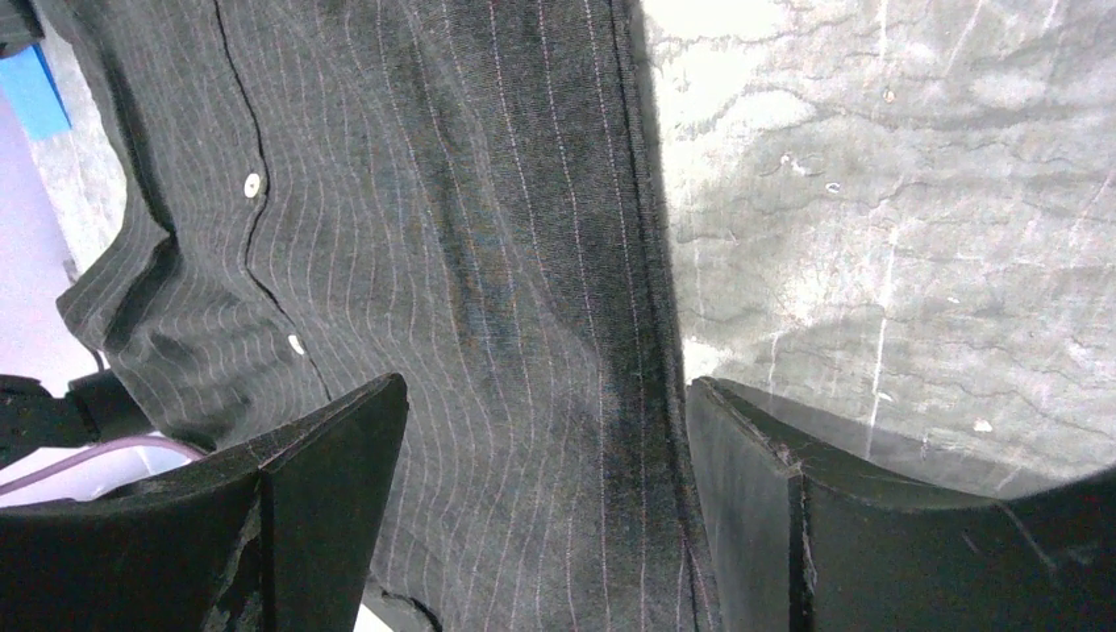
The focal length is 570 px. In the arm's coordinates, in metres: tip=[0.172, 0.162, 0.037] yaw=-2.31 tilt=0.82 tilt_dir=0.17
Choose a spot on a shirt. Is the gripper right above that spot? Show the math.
Shirt: at (392, 213)
Spot straight below the gripper: (590, 360)
Error right in the picture ≈ -0.094 m
Error up in the picture ≈ 0.028 m
Picture right, in the arm's axes = (cos(yaw), sin(yaw)) = (cos(-2.31), sin(-2.31)) = (-0.674, -0.739)
Picture up, in the arm's axes = (-sin(yaw), cos(yaw)) = (0.739, -0.674)
Move = error right * picture right + error up * picture up = -0.094 * (-0.674, -0.739) + 0.028 * (0.739, -0.674) = (0.084, 0.051) m
New position = tip + move = (0.172, 0.162) + (0.084, 0.051) = (0.256, 0.213) m
Length of the move = sqrt(0.084^2 + 0.051^2) = 0.098 m
Lined up (within 0.02 m)? 0.098 >= 0.02, so no
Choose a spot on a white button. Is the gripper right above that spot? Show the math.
White button: at (253, 181)
Spot straight below the gripper: (590, 360)
Error right in the picture ≈ -0.200 m
Error up in the picture ≈ 0.029 m
Picture right, in the arm's axes = (cos(yaw), sin(yaw)) = (cos(-2.31), sin(-2.31)) = (-0.674, -0.739)
Picture up, in the arm's axes = (-sin(yaw), cos(yaw)) = (0.739, -0.674)
Move = error right * picture right + error up * picture up = -0.200 * (-0.674, -0.739) + 0.029 * (0.739, -0.674) = (0.156, 0.128) m
New position = tip + move = (0.172, 0.162) + (0.156, 0.128) = (0.328, 0.290) m
Length of the move = sqrt(0.156^2 + 0.128^2) = 0.202 m
Lined up (within 0.02 m)? 0.202 >= 0.02, so no
